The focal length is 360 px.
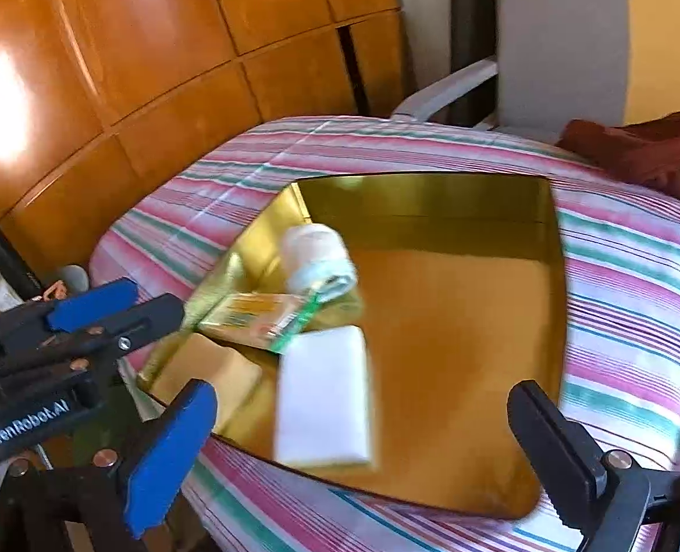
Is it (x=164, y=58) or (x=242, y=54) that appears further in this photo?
(x=242, y=54)

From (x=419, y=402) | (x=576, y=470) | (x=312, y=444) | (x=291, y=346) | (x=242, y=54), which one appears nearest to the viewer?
(x=576, y=470)

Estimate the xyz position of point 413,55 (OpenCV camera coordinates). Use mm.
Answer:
(289, -912, 1254)

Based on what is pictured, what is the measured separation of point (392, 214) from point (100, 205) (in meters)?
0.70

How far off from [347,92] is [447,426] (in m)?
1.16

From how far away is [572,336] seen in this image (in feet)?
0.70

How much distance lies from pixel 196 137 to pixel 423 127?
0.59 meters

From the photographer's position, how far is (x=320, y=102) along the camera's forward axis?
41.51 inches

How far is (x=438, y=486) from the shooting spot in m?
0.18

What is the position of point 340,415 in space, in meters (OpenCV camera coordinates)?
(0.000, 0.085, 0.206)

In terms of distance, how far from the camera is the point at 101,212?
2.280ft

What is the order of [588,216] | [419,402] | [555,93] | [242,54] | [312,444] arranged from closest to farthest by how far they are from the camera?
1. [312,444]
2. [419,402]
3. [588,216]
4. [555,93]
5. [242,54]

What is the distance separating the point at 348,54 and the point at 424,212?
973 mm

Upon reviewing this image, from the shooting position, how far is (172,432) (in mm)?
82

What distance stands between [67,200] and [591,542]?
0.91 metres

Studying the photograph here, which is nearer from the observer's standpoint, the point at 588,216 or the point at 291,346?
the point at 291,346

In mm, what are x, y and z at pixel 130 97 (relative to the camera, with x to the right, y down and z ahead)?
(-491, -410, 651)

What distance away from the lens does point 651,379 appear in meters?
0.17

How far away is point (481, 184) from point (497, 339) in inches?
5.86

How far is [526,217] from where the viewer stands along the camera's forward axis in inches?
11.84

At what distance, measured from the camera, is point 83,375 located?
9.0cm

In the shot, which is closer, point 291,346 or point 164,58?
point 291,346

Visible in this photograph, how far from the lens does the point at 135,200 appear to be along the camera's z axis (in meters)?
0.75
